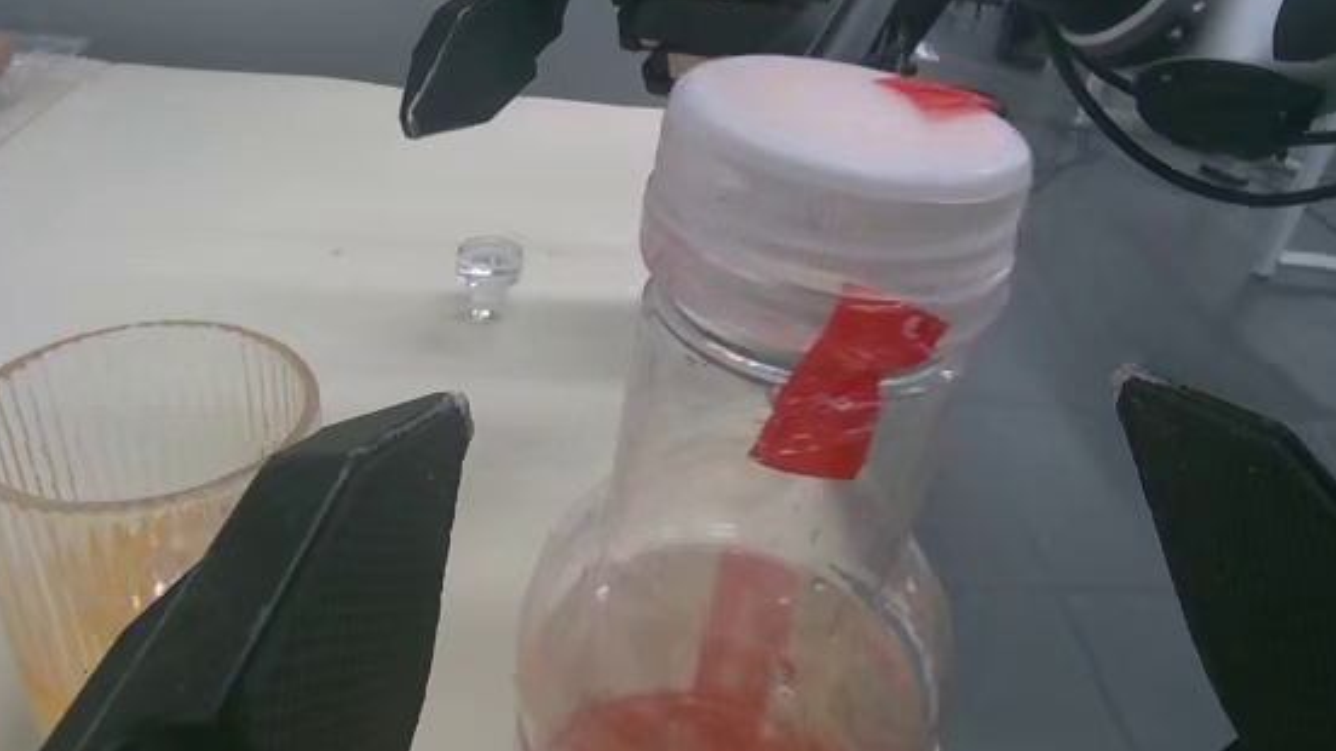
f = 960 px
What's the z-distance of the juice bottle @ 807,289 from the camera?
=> Approximately 8.6 cm
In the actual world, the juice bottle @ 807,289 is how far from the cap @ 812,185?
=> Approximately 1.0 cm
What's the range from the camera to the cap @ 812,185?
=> Approximately 8.2 cm
